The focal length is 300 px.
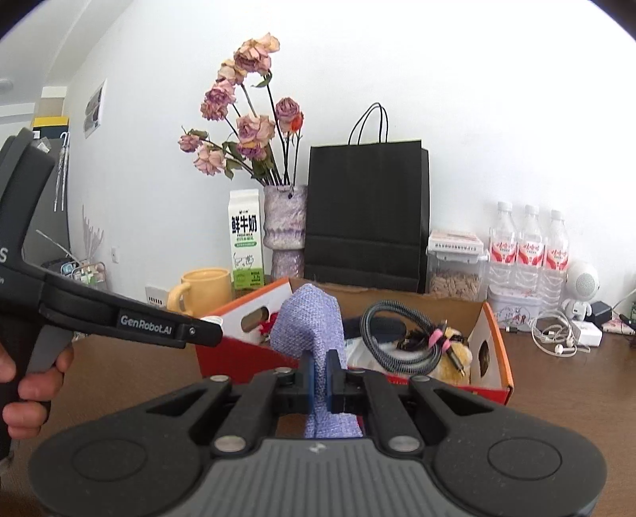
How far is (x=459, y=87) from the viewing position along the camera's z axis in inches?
19.42

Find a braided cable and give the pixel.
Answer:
(391,337)

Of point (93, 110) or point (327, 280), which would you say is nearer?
point (327, 280)

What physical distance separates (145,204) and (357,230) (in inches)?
41.19

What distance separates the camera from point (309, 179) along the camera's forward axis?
612 mm

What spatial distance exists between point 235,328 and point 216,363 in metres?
0.073

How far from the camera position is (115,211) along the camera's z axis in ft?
4.274

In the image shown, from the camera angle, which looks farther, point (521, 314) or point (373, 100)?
point (373, 100)

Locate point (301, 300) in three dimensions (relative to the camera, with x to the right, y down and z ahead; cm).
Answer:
(-1.0, 0.8, 17.1)

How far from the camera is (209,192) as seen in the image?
90.9cm

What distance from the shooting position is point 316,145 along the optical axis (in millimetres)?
692

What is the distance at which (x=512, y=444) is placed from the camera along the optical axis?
0.047 meters

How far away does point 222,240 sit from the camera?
0.924 meters

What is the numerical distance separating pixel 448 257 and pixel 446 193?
191mm

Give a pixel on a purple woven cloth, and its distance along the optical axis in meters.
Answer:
(311, 321), 0.159 meters

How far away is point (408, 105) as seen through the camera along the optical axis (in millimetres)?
561

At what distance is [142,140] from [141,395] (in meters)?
1.264

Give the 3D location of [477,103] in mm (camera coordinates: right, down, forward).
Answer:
(345, -401, 487)

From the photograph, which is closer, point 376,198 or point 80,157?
point 376,198
